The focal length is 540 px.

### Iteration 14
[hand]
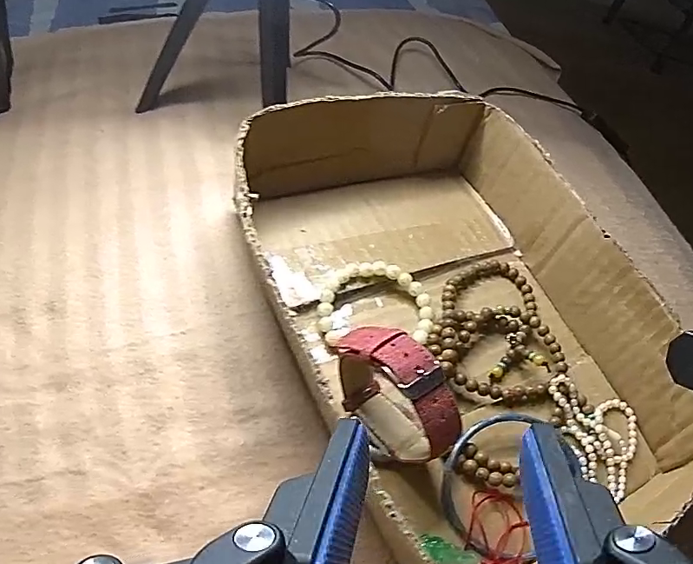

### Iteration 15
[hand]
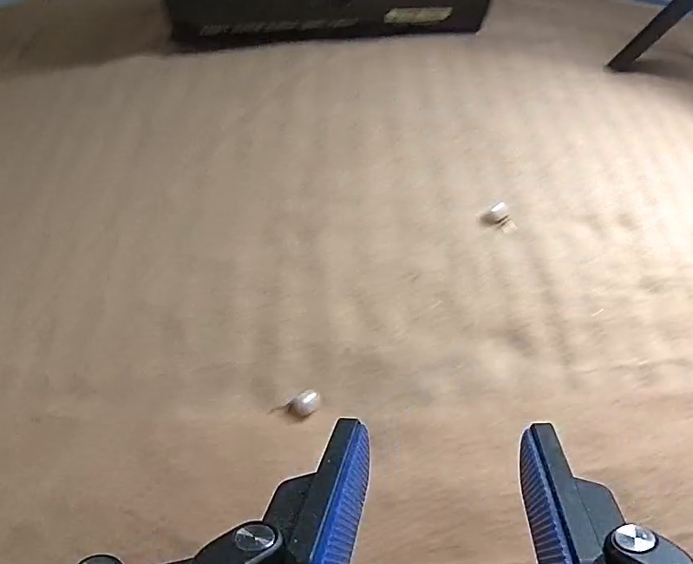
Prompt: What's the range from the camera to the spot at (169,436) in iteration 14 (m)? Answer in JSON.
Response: {"answer_m": 0.23}


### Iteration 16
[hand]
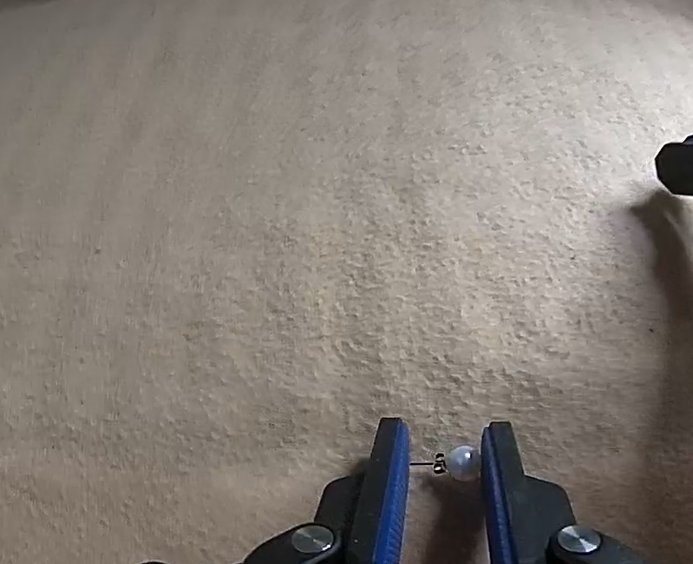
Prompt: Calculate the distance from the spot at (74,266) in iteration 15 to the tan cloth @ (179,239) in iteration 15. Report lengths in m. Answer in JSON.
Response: {"answer_m": 0.06}

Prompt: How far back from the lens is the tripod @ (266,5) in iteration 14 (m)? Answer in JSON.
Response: {"answer_m": 0.29}

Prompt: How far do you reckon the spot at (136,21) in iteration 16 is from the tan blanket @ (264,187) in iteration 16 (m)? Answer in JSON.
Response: {"answer_m": 0.14}

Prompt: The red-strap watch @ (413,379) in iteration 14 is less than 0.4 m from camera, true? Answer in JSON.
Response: {"answer": true}

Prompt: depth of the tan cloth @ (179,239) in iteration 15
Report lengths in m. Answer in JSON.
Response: {"answer_m": 0.26}

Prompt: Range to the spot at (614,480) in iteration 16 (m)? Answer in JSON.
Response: {"answer_m": 0.12}

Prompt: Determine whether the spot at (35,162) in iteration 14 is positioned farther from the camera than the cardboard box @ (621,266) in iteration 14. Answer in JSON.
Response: {"answer": true}

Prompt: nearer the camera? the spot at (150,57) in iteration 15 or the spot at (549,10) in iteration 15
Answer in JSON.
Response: {"answer": "spot at (150,57) in iteration 15"}

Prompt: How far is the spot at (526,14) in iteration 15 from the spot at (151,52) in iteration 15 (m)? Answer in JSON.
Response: {"answer_m": 0.30}

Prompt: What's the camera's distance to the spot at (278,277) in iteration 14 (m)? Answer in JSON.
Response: {"answer_m": 0.28}

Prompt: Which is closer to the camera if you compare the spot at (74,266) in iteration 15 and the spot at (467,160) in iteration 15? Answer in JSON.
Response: {"answer": "spot at (74,266) in iteration 15"}

